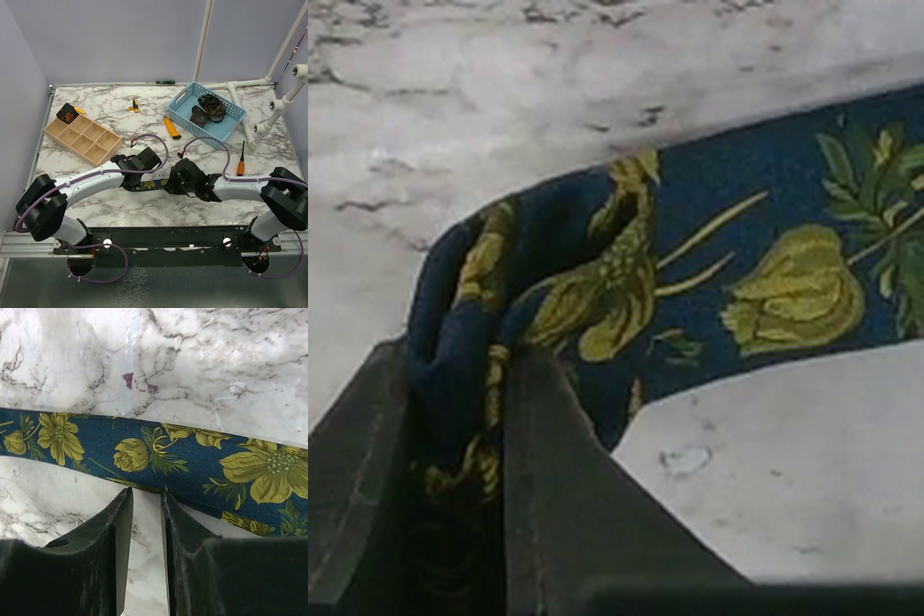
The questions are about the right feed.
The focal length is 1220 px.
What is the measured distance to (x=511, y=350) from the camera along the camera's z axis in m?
0.14

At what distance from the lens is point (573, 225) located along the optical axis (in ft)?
0.52

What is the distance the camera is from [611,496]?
0.10 metres

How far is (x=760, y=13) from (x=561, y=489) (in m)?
0.10

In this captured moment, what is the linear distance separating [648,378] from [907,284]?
0.04 m

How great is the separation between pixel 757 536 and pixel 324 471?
0.12 m

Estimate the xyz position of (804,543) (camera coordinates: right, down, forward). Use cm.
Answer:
(3.1, 3.9, 21.3)

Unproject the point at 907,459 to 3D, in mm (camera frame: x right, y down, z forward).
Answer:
(46, 24, 203)

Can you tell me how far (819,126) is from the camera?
0.576 feet

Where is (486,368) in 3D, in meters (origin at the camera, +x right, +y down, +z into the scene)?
(-0.015, 0.007, 0.136)

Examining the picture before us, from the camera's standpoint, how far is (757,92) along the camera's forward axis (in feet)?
0.59

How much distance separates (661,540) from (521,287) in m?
0.06

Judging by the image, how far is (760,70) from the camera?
7.06 inches

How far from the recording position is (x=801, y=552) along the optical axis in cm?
21.4

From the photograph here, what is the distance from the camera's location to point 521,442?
0.11 m

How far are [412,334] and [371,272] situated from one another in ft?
0.22

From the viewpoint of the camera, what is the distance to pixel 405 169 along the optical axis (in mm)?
194

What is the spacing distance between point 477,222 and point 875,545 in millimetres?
99
